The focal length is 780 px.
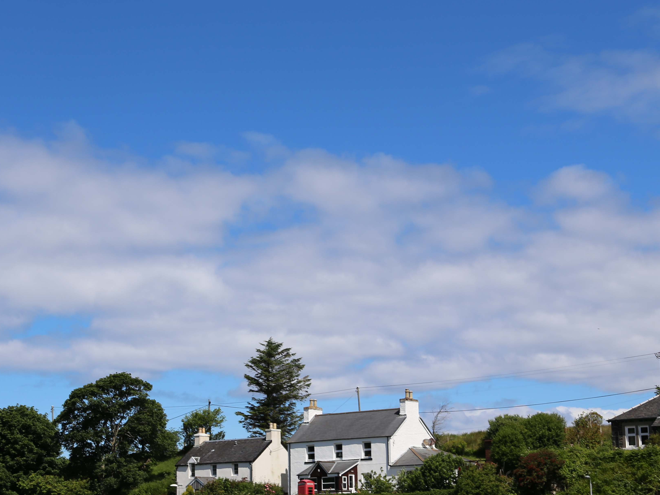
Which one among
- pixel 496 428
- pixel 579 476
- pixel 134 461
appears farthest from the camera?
pixel 134 461

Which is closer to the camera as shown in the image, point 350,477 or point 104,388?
point 350,477

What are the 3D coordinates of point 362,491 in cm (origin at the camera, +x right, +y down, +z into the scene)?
(203, 1524, 4791)

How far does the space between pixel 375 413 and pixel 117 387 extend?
2378 centimetres

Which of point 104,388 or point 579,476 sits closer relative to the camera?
point 579,476

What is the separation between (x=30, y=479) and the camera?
62.6m

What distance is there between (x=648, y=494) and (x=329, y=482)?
22331mm

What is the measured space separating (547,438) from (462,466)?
8.02m

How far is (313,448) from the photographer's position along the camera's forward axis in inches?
2290

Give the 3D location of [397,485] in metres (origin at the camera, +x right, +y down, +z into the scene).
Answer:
(4.23, 14.96, 48.34)

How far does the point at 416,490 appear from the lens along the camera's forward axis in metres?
46.6

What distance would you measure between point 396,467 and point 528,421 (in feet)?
31.9

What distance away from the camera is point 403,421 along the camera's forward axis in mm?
56164

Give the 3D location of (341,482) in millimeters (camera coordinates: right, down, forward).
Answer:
(809, 16578, 54299)

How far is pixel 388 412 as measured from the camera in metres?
58.6

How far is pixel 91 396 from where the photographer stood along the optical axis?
2640 inches

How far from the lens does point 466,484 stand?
139ft

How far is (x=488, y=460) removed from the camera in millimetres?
49546

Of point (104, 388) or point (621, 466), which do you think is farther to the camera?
point (104, 388)

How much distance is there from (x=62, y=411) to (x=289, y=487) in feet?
73.0

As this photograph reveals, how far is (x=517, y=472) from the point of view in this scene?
44474mm

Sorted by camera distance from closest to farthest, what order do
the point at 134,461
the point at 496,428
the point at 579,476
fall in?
the point at 579,476 < the point at 496,428 < the point at 134,461

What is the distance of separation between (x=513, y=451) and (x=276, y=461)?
79.7ft
